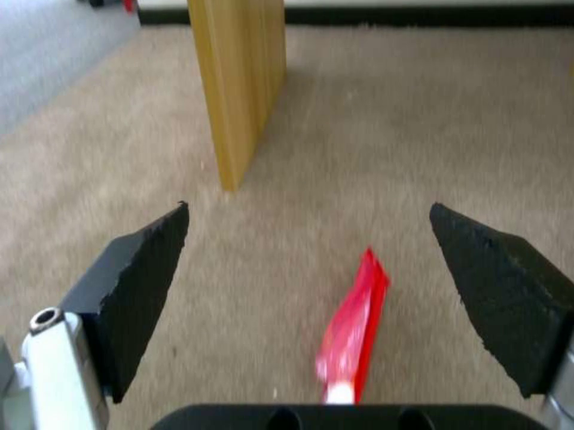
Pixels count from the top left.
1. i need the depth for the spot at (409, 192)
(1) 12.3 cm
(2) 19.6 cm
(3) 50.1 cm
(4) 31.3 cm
(3)
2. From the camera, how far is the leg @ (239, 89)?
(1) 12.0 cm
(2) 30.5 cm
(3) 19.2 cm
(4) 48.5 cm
(4)
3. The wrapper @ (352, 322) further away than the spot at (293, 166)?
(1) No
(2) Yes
(1)
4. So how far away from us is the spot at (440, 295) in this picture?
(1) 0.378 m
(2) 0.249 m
(1)
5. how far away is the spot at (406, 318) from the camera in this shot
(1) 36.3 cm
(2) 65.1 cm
(1)
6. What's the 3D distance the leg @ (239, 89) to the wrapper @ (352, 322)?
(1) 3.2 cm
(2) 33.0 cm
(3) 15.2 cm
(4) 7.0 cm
(2)
